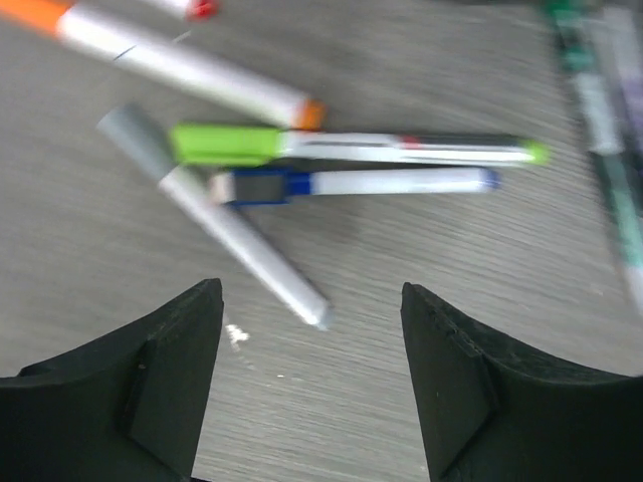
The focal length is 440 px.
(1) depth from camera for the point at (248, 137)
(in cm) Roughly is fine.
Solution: About 16 centimetres.
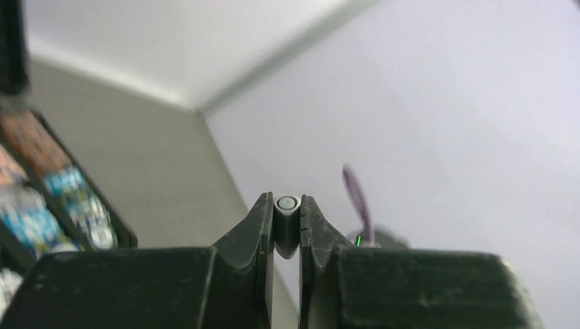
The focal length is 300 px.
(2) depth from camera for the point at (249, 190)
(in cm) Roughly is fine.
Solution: About 84 centimetres.
